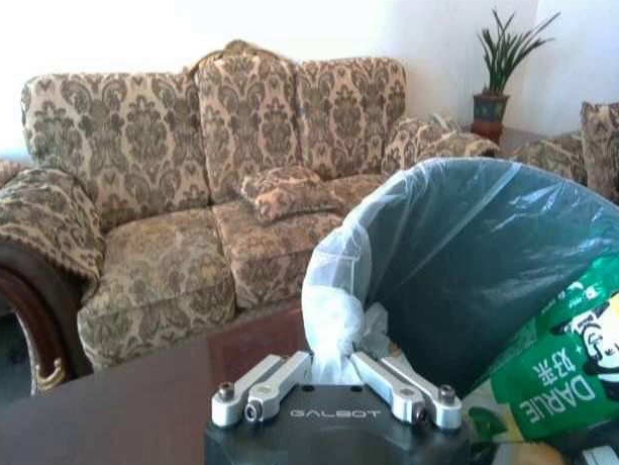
Estimate the distance from the camera to the green packet @ 551,371.
Answer: 245 millimetres
Pixel 338,336 vs pixel 421,187: is the first one farther from the camera? True or false?
Answer: False
I want to know how far pixel 421,187 is from pixel 501,341.
Answer: 133 millimetres
